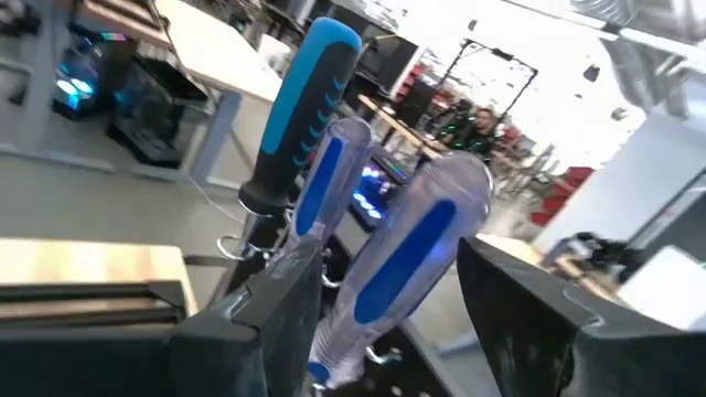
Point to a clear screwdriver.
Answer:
(397, 265)

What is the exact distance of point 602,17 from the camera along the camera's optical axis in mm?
3293

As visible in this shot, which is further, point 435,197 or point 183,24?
point 183,24

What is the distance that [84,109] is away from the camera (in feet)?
7.067

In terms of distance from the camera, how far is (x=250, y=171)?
108.72 inches

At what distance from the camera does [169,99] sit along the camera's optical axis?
6.511 feet

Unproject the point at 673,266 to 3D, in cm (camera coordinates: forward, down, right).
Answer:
(216.2, 43.3, 196.9)

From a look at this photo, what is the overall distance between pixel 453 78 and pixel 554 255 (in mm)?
2284

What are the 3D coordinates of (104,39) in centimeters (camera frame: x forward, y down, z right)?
(203.5, -89.8, -141.5)

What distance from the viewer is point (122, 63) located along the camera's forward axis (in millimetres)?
2150

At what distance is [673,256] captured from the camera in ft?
7.150

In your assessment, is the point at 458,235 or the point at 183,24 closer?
the point at 458,235

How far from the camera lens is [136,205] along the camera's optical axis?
1.808m

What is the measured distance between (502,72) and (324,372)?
3.901m

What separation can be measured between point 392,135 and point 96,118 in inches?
95.74

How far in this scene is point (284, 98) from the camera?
0.663 feet

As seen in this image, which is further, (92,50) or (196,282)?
(92,50)

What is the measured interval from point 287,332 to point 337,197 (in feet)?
0.302
